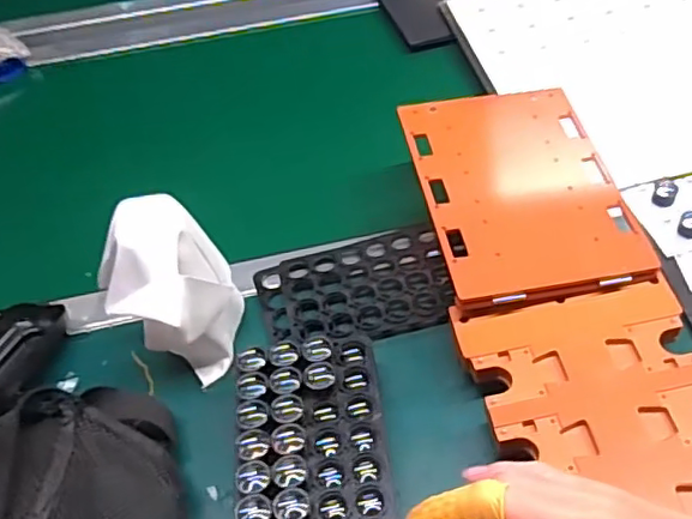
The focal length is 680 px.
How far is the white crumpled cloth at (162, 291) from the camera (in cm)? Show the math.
Edges: (121, 201), (207, 386)
Actual size ~ 15.3 cm
Size in pixels = sqrt((207 - 121)**2 + (386 - 201)**2) = 204 px
Depth = focal length * actual size / size in pixels = 680 * 15.3 / 204 = 51.0 cm
